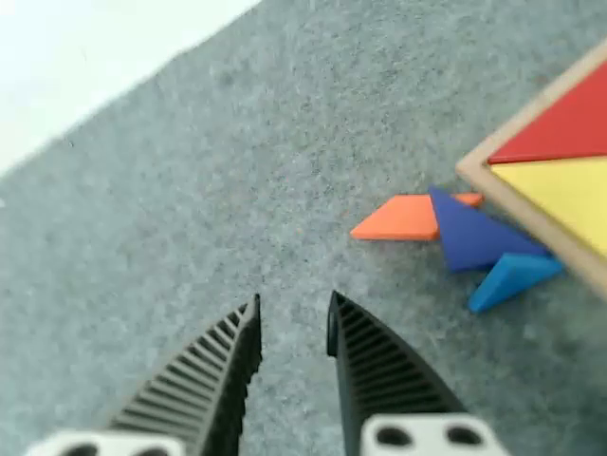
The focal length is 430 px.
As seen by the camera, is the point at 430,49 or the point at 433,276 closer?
the point at 433,276

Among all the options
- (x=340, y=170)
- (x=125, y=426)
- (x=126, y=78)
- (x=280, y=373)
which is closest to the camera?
(x=125, y=426)

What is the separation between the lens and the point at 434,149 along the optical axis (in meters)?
0.256

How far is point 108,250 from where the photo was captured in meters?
0.306

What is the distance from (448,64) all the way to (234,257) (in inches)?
7.09

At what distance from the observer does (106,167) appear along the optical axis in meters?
0.339

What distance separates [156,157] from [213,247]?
99 mm

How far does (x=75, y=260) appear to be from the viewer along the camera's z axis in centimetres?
31.3

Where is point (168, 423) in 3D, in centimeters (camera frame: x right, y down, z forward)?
(-2.2, 3.6, 7.7)

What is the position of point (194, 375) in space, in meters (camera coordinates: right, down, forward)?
(-0.020, 0.031, 0.088)

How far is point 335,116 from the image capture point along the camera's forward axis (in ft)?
0.944

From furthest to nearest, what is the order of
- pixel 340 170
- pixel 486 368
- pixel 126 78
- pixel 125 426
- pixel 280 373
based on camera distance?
1. pixel 126 78
2. pixel 340 170
3. pixel 280 373
4. pixel 486 368
5. pixel 125 426

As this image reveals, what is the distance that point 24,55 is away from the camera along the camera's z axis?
382 mm

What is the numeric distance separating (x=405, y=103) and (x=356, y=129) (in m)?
0.035

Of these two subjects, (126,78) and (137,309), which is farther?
(126,78)

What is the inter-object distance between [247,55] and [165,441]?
314 mm

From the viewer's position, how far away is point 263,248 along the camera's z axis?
0.259m

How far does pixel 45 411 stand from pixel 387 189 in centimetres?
25.7

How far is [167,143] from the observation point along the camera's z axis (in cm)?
32.8

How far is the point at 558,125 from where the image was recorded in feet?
0.741

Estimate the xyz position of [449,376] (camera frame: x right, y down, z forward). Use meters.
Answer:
(0.073, 0.072, 0.203)

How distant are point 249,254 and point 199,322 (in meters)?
0.050

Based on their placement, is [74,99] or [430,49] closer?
[430,49]
